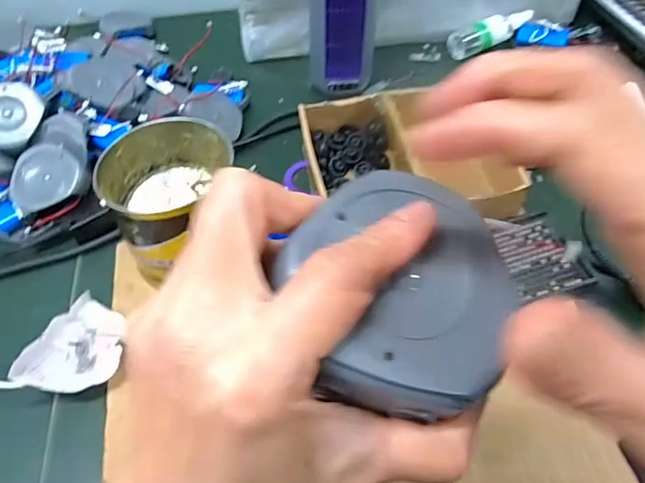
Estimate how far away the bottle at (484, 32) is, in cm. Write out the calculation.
Edges: (448, 52), (534, 12)
Physical size ≈ 13.9 cm
Size in the image = √((534 − 448)² + (52 − 12)²) = 95 px
Focal length ≈ 500 px
Distance = focal length × physical size ÷ size in the image = 500 × 13.9 ÷ 95 = 73.2 cm
